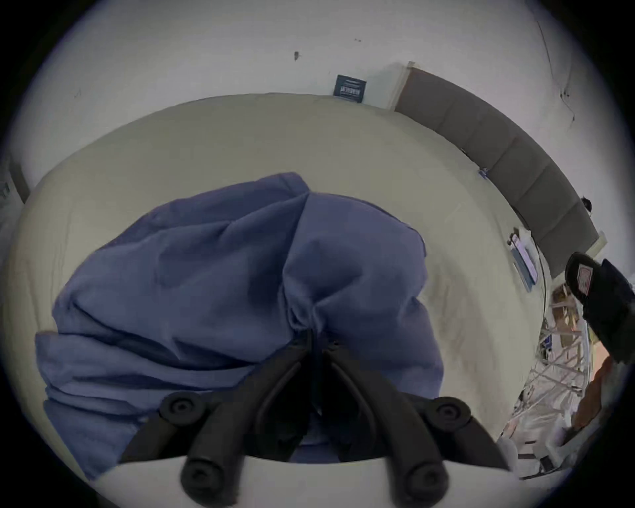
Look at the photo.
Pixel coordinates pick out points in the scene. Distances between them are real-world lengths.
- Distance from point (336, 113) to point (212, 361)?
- 61.2 centimetres
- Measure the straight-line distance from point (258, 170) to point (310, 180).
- 6.7 centimetres
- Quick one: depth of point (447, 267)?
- 20.3 centimetres
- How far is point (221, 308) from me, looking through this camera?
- 11.7 centimetres
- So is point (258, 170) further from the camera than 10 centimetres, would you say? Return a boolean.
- True
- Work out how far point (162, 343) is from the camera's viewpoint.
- 9.4 centimetres
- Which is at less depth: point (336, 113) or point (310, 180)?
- Point (310, 180)
